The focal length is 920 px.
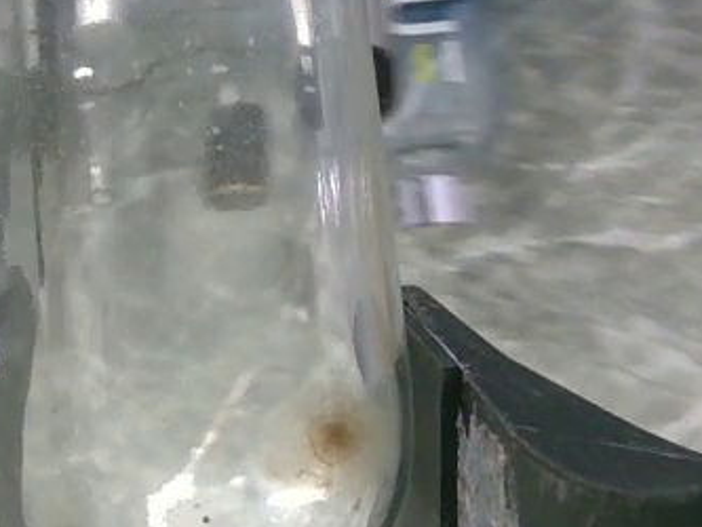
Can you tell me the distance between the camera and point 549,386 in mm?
101

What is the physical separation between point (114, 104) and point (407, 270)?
1.114 feet

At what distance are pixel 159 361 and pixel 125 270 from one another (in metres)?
0.012

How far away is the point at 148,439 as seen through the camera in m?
0.108

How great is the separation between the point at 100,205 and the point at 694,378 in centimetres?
33.5

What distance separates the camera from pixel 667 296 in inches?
15.86

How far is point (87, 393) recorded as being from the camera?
10.8 centimetres

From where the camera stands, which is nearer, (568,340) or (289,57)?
(289,57)

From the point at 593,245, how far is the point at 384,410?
31.6 cm

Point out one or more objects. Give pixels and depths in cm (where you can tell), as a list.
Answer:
- blue-labelled bottle (422, 5): 38.3 cm
- clear wine bottle (157, 110)

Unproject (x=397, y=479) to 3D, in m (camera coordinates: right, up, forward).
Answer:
(0.005, -0.027, 0.120)

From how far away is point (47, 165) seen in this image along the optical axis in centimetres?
10.8

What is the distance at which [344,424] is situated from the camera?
11.3 cm

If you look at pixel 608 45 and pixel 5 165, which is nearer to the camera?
pixel 5 165

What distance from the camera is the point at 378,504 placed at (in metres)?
0.116

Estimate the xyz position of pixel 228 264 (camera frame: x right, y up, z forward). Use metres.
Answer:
(-0.015, 0.000, 0.110)

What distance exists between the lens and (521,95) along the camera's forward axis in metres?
0.441
